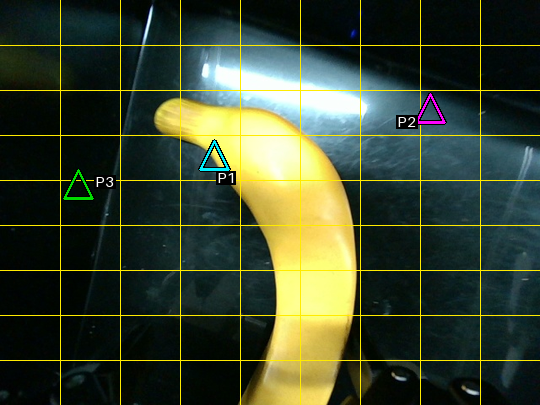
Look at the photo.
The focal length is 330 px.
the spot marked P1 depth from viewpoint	13.1 cm.
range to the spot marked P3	14.5 cm.
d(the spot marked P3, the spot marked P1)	6.6 cm.
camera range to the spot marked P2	14.4 cm.
